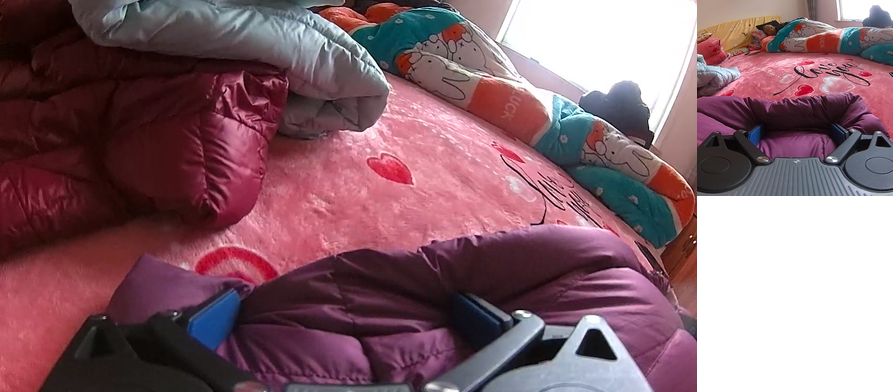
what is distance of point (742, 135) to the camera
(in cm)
Looks like 8.8cm.
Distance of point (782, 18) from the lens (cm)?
Roughly 176.2cm from the viewpoint.
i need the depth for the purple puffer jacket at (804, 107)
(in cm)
Its depth is about 14.3cm.
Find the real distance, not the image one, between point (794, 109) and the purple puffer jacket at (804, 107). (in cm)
~1.3cm
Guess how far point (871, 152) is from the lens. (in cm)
5.6cm.
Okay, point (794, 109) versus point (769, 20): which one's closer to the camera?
Point (794, 109) is in front.
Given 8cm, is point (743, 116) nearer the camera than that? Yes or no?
no
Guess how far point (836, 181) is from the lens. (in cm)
Point (836, 181) sits about 4.2cm away.
